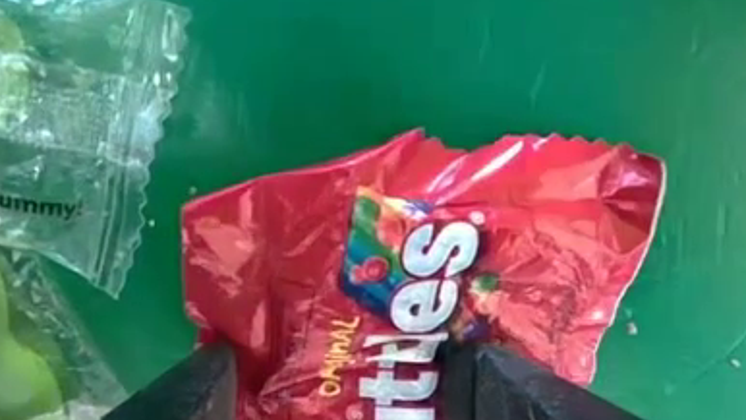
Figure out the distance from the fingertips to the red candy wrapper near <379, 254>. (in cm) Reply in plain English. From the end effector fingertips to the red candy wrapper near <379, 254> it is 2 cm.
